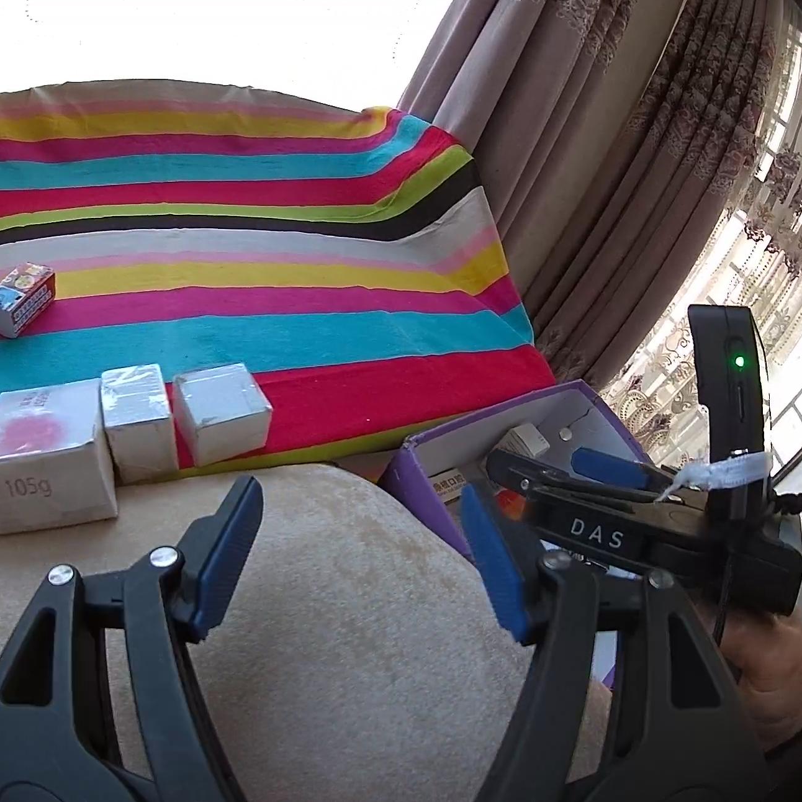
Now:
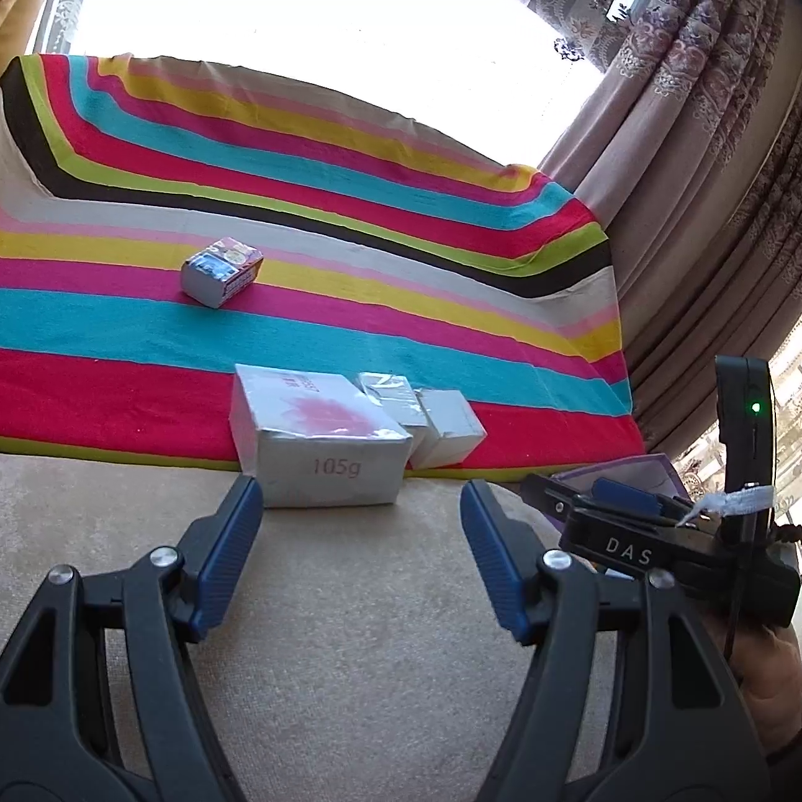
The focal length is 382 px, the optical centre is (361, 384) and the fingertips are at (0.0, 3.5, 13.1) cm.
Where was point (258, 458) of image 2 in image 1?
out of view
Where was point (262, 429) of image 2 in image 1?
out of view
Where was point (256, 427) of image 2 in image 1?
out of view
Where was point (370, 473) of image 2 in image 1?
[63, 489]
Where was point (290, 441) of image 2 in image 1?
out of view
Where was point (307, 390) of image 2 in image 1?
[32, 407]
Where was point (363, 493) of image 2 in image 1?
[69, 511]
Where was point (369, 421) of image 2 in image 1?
[64, 429]
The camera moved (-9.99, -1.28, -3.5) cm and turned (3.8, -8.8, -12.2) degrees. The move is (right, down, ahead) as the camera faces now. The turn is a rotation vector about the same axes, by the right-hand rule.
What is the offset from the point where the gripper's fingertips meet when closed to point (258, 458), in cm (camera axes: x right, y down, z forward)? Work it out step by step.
Same point in image 1: out of view, so can't triangulate
Estimated depth ≈ 13.0 cm
Right of the camera ≈ -3.7 cm
Down from the camera ≈ 2.6 cm
Offset = (right, down, depth) − fingertips = (-3.7, 2.6, 13.0) − (0.0, 3.5, 13.1) = (-3.7, -0.9, -0.1) cm
If I closed now, would that point be between the fingertips? maybe
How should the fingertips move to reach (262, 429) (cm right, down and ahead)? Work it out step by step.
Same point in image 1: out of view, so can't triangulate
Estimated depth ≈ 13.0 cm
Right of the camera = (x − centre x) × depth ÷ focal length = (262 − 361) × 13.0 ÷ 382 = -3.4 cm
Down from the camera = (y − centre y) × depth ÷ focal length = (429 − 384) × 13.0 ÷ 382 = 1.5 cm
Offset = (right, down, depth) − fingertips = (-3.4, 1.5, 13.0) − (0.0, 3.5, 13.1) = (-3.4, -2.0, -0.1) cm
If I closed now, would that point be between the fingertips? no
